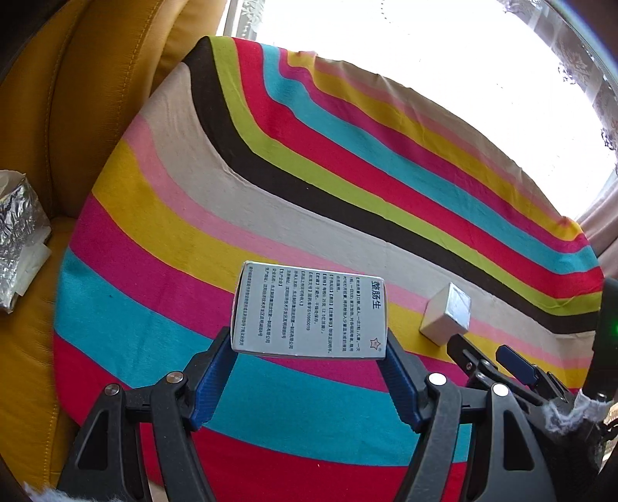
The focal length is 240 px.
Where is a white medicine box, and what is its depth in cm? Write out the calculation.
Location: (309, 311)
Endpoints: (306, 357), (316, 269)
Size in the image = sqrt((316 - 306)^2 + (357 - 269)^2) = 89 px
Physical size: about 3.7 cm
Depth = focal length * physical size / size in the image = 240 * 3.7 / 89 = 10.0 cm
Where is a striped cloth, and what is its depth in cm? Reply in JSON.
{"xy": [270, 201], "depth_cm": 23.8}
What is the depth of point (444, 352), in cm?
19.3
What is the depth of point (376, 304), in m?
0.098
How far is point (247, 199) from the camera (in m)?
0.228
